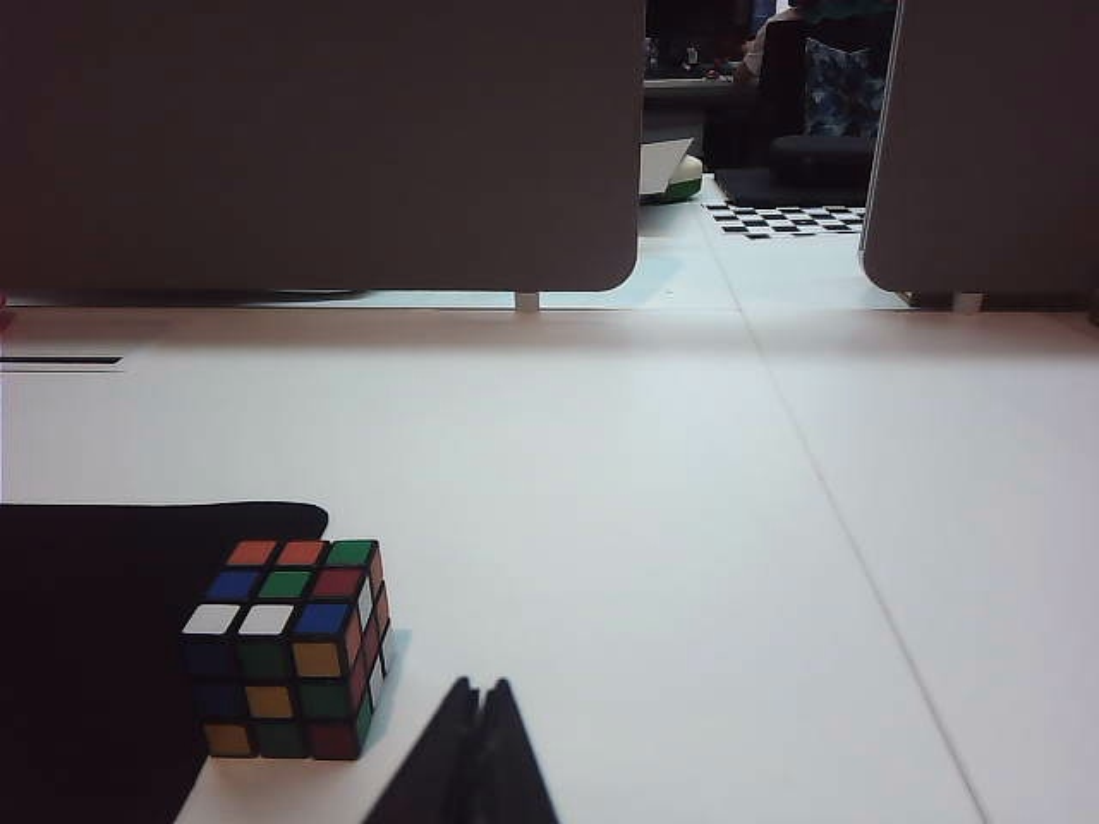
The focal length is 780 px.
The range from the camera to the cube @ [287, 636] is 26.4 centimetres.
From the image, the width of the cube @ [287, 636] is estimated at 8.5 centimetres.
